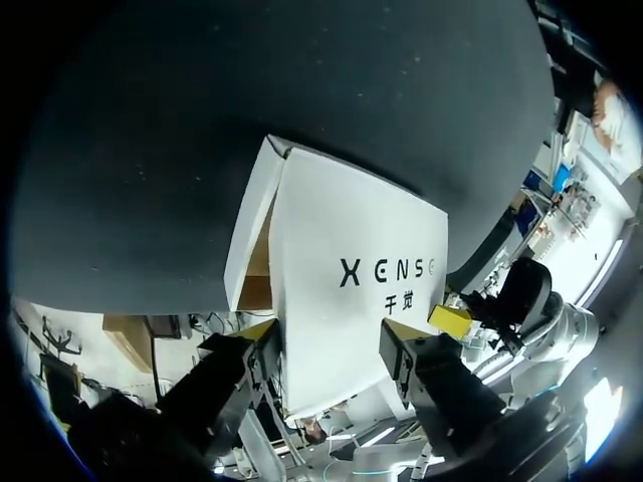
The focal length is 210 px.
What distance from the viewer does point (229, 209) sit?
14.6 cm

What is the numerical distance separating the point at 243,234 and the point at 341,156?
96mm

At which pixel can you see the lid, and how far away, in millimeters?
(351, 231), 129 millimeters

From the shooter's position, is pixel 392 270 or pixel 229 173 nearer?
pixel 229 173

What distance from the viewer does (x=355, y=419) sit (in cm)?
427.1

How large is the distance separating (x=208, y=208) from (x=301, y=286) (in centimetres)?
9.4

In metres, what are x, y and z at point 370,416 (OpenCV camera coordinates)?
(1.035, 4.437, 4.229)

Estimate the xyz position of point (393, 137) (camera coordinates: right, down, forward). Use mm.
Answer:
(55, -98, 163)

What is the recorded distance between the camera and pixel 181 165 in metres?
0.105

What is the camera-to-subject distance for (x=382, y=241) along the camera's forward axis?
149 millimetres

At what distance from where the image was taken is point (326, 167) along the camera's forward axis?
0.116 m

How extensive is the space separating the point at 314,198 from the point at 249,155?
60 millimetres

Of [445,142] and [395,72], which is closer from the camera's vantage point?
[395,72]

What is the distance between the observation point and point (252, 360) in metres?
0.076

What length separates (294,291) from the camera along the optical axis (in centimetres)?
10.6

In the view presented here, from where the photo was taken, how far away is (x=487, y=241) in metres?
0.849

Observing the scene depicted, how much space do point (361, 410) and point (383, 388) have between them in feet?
3.374

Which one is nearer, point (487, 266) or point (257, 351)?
point (257, 351)
